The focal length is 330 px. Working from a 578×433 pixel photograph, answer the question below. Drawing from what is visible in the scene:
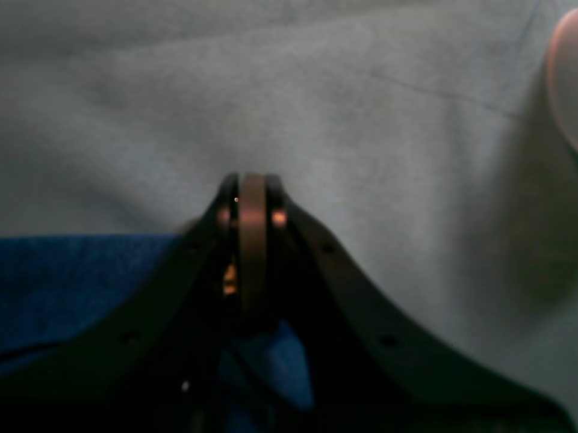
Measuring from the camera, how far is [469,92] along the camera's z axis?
15.9 centimetres

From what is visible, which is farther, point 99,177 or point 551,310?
point 551,310

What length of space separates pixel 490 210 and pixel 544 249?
0.04 metres

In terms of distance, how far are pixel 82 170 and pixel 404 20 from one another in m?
0.15

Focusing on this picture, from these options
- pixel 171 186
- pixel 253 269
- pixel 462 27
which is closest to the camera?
pixel 253 269

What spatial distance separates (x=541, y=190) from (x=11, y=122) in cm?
22.9

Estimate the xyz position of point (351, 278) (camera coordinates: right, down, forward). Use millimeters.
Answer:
(14, 14, 74)

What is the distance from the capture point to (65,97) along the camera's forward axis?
0.372ft

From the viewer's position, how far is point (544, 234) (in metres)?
0.17

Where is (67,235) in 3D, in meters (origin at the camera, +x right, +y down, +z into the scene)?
(-0.078, 0.007, 0.109)

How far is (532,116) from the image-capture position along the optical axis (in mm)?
169

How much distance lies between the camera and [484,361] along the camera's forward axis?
15.8 centimetres

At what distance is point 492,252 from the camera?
16.0cm

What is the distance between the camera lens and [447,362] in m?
0.05

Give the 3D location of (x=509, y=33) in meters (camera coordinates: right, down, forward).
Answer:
(0.104, -0.087, 0.166)

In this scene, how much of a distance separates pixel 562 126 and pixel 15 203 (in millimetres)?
240

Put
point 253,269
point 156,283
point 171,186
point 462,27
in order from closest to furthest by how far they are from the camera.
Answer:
point 156,283 < point 253,269 < point 171,186 < point 462,27

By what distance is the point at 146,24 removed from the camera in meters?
0.12

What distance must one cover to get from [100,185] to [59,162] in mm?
17

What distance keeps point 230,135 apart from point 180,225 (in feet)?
0.13

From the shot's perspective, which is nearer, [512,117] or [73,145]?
[73,145]

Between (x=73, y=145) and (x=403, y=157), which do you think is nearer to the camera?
(x=73, y=145)

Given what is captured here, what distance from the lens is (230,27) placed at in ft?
0.43
